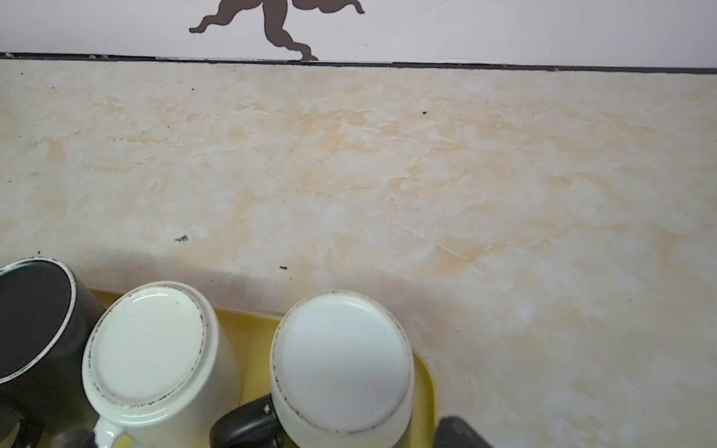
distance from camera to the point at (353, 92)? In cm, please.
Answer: About 50.5cm
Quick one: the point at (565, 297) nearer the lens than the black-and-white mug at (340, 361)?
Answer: Nope
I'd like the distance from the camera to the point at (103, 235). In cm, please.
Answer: About 35.6cm
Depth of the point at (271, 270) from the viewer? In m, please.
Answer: About 0.346m
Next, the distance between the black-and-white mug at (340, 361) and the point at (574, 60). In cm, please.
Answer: About 52.3cm
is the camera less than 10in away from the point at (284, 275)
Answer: Nope
